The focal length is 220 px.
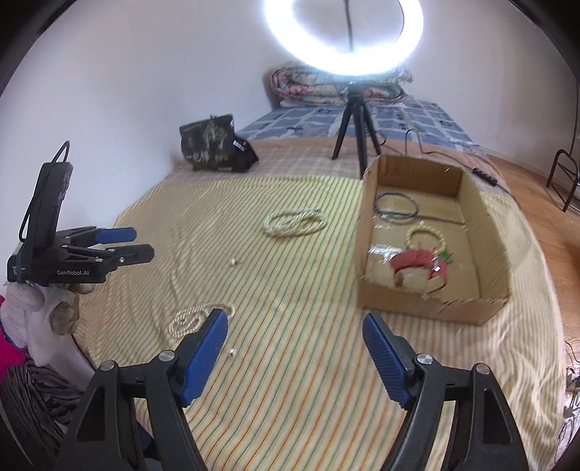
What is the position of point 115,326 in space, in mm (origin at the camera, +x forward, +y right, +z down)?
(261, -284, 119)

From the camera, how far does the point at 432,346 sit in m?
0.18

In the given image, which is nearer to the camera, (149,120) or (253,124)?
(149,120)

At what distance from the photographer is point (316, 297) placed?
249mm

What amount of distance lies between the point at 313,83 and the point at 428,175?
0.98 meters

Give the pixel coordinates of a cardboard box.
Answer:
(486, 232)

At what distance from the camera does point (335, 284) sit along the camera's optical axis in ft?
0.83

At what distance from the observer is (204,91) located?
0.65 m

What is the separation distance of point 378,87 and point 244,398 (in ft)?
4.19

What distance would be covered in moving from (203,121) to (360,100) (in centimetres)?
37.3

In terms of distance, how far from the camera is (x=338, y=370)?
7.42 inches

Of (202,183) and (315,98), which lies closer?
(202,183)

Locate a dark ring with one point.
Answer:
(396,205)

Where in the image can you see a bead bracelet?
(425, 237)

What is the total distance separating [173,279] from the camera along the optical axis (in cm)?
30.8

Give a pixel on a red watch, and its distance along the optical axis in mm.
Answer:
(417, 263), 181 mm

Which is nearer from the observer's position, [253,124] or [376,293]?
[376,293]

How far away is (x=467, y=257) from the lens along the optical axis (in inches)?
9.15

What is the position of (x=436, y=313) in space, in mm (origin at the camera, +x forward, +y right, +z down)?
(178, 140, 58)

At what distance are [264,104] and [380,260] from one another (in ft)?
3.82

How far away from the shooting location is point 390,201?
327 mm
